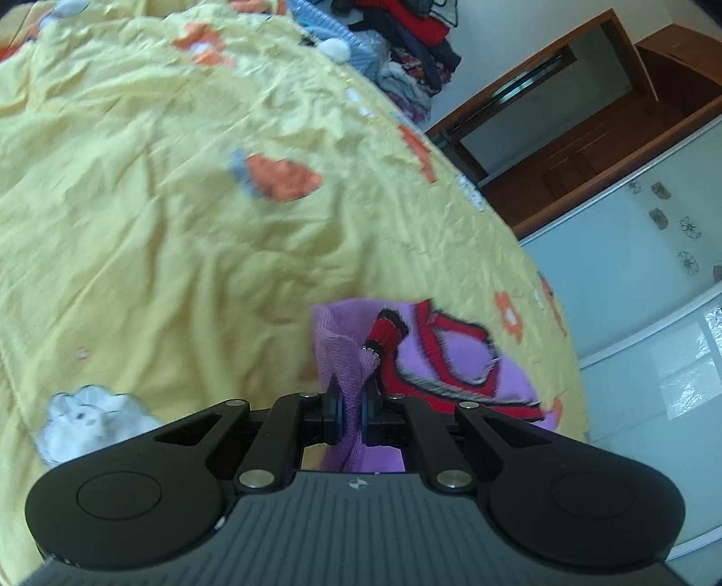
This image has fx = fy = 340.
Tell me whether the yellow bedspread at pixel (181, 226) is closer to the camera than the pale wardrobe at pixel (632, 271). Yes.
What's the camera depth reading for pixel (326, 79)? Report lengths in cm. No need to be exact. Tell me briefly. Approximately 43 centimetres.
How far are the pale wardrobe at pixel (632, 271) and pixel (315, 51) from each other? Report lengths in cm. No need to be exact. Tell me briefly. Just about 133 centimetres.
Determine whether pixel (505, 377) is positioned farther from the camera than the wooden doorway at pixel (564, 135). No.
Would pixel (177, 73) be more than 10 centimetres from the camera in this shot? Yes.
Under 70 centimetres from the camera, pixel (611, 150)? No.
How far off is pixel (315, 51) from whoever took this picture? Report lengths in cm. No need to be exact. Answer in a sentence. The camera is 48 centimetres from pixel (315, 51).
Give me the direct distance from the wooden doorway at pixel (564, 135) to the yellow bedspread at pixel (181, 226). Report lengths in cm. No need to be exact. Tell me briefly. 313 centimetres
